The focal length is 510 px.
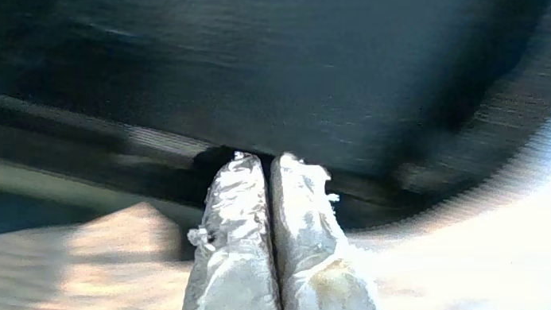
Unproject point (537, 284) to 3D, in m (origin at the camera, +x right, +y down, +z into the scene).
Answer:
(0.246, 0.124, 0.503)

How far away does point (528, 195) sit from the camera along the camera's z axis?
41.6cm

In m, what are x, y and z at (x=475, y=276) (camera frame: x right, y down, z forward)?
(0.169, 0.104, 0.450)

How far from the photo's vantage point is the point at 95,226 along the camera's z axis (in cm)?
26.6

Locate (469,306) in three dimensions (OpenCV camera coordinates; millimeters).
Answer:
(173, 137, 472)

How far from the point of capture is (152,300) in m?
0.31

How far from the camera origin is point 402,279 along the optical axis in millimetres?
406

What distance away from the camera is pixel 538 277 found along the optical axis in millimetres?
497

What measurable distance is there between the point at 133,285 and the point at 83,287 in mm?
30

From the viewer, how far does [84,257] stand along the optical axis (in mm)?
274

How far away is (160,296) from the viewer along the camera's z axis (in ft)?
1.02

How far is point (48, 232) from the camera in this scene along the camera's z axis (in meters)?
0.26

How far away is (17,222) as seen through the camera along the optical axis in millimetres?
245
